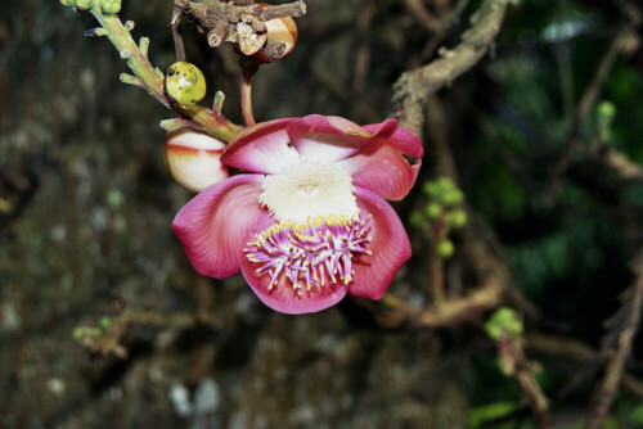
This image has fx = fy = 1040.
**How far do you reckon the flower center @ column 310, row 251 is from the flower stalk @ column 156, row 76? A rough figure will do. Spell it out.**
ten centimetres

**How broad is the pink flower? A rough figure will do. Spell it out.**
ten centimetres

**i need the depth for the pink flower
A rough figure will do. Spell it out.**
forty-four centimetres

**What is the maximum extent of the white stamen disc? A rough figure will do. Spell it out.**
four centimetres

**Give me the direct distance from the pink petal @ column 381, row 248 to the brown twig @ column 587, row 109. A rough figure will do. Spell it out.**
twenty-six centimetres

